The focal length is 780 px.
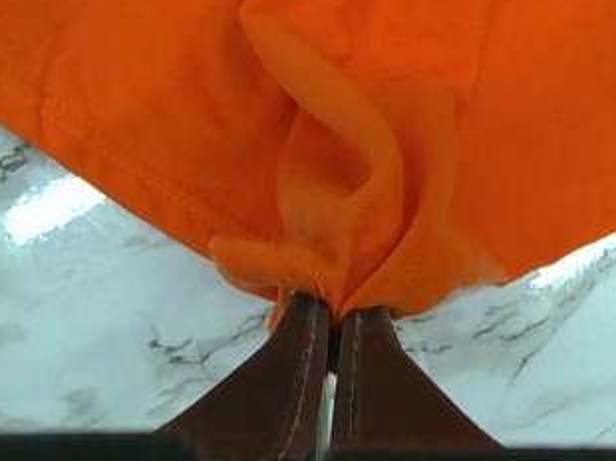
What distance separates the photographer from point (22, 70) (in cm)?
27.8

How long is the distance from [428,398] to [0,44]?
0.236 m

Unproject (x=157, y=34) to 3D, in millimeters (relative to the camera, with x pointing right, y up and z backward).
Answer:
(-53, 70, -280)

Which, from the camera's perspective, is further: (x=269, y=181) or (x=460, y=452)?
(x=269, y=181)

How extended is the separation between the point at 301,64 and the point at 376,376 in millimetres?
185

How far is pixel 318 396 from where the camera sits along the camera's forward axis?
9.1 centimetres

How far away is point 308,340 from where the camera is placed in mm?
110

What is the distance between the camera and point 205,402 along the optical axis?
9.1 centimetres

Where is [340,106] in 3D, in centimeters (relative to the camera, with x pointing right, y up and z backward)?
(1.1, 4.0, -24.7)

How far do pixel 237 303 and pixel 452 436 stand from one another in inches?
8.82

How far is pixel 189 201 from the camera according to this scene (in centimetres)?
28.8

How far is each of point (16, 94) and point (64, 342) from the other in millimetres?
91

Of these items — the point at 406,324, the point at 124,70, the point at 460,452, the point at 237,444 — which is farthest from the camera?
the point at 406,324

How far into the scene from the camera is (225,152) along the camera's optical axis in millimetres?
286

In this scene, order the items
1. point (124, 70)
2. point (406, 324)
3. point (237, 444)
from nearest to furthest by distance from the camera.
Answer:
point (237, 444)
point (124, 70)
point (406, 324)

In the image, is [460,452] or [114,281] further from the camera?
[114,281]

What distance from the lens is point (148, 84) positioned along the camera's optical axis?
0.921 ft

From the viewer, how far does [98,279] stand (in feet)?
0.967

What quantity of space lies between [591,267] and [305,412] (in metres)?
0.246

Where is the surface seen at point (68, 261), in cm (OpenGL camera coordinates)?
(-8.7, -1.1, -29.4)

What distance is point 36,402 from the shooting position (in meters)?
0.297

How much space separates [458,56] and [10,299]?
187 mm

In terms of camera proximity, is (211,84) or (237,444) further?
(211,84)
